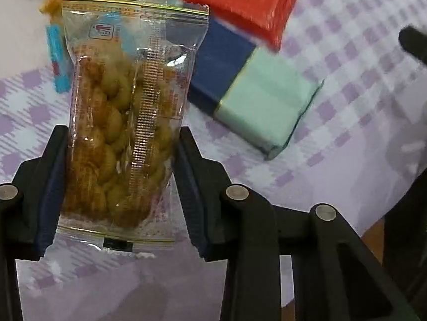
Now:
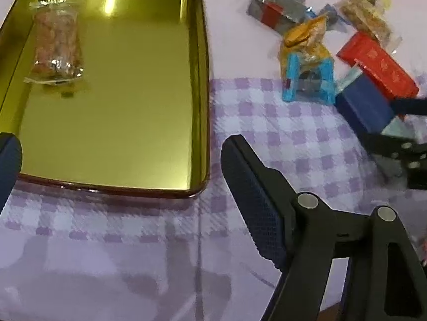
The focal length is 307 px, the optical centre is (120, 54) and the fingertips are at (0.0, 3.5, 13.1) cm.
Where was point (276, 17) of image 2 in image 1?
out of view
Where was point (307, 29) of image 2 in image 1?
out of view
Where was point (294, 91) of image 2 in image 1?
[67, 75]
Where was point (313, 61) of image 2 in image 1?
[86, 22]
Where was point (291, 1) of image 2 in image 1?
out of view
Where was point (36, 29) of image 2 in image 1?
out of view
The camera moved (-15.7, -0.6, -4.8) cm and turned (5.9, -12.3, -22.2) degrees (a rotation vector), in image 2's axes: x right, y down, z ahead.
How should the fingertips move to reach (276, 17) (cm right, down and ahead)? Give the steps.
In image 1: out of view, so can't triangulate
Depth ≈ 29.1 cm
Right of the camera ≈ 16.4 cm
Down from the camera ≈ -3.9 cm
From the fingertips = (right, down, depth) − fingertips = (16.4, -3.9, 29.1) − (0.0, 3.5, 13.1) = (16.4, -7.4, 16.0) cm
Would closing now pinch that exact spot? no
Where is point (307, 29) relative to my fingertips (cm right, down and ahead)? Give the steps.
In image 1: out of view, so can't triangulate
Depth ≈ 25.6 cm
Right of the camera ≈ 18.1 cm
Down from the camera ≈ -2.5 cm
From the fingertips = (right, down, depth) − fingertips = (18.1, -2.5, 25.6) − (0.0, 3.5, 13.1) = (18.1, -6.0, 12.5) cm
Would closing now pinch that exact spot? no
